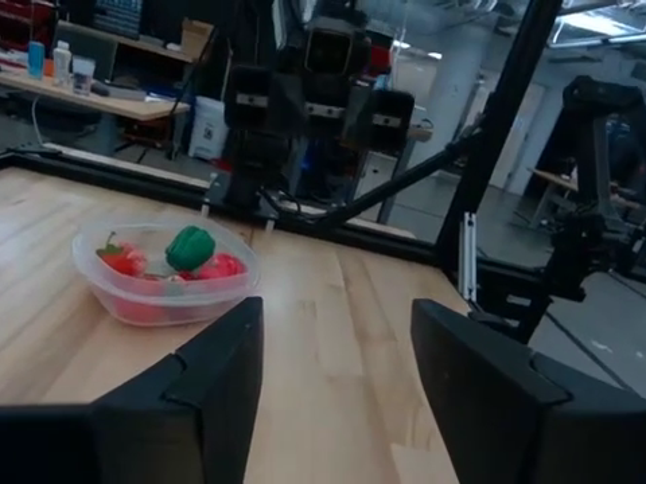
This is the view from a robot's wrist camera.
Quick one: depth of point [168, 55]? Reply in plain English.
Estimated at 3.56 meters.
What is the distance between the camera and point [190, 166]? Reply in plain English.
Roughly 3.63 meters.
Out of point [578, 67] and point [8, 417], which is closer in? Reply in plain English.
Closer: point [8, 417]
